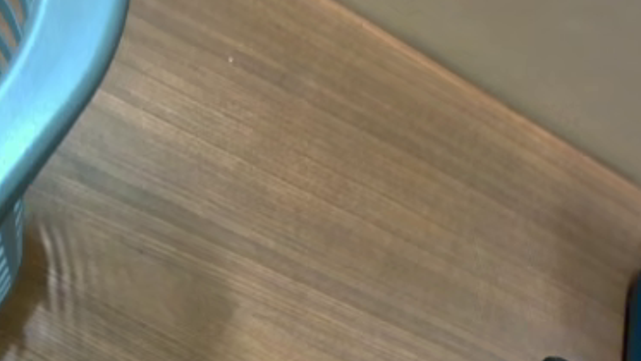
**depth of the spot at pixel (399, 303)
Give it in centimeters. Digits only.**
42.7

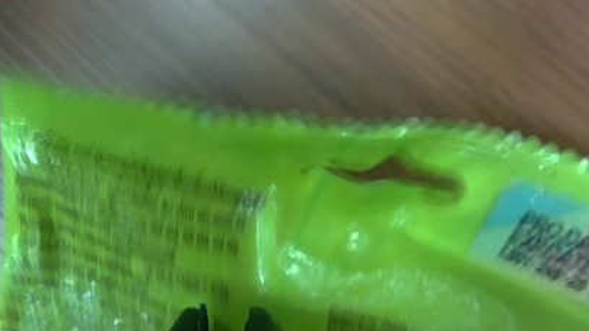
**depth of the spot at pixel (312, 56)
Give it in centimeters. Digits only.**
11.1

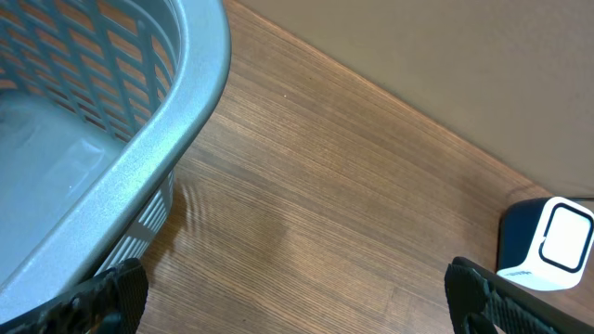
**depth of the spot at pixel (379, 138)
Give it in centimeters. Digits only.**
46.7

